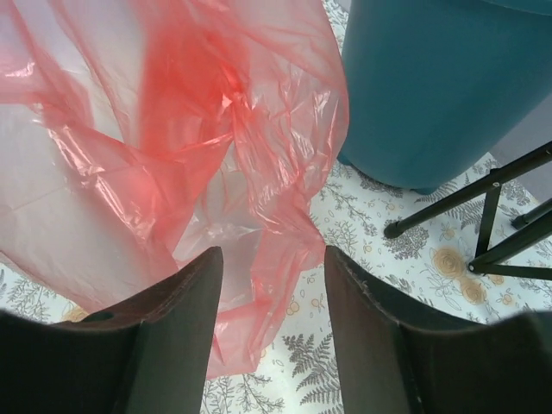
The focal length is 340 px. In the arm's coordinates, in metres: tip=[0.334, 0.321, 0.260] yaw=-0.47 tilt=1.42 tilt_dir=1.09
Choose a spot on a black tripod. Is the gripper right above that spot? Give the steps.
Black tripod: pixel (533, 226)
Going straight down, the gripper lands at: (260, 349)
Error right in the image ≈ 0.251 m
Error up in the image ≈ 0.091 m
Image right, in the arm's axes = (cos(yaw), sin(yaw)) = (cos(-0.47), sin(-0.47)) = (0.892, -0.453)
Image up, in the arm's axes = (-sin(yaw), cos(yaw)) = (0.453, 0.892)
Move = error right · image right + error up · image up = 0.251 · (0.892, -0.453) + 0.091 · (0.453, 0.892) = (0.265, -0.033) m
Target = tip + move = (0.334, 0.321) + (0.265, -0.033) = (0.599, 0.288) m
Length of the move = √(0.265² + (-0.033)²) = 0.267 m
Lined up (within 0.02 m)? 0.267 ≥ 0.02, so no
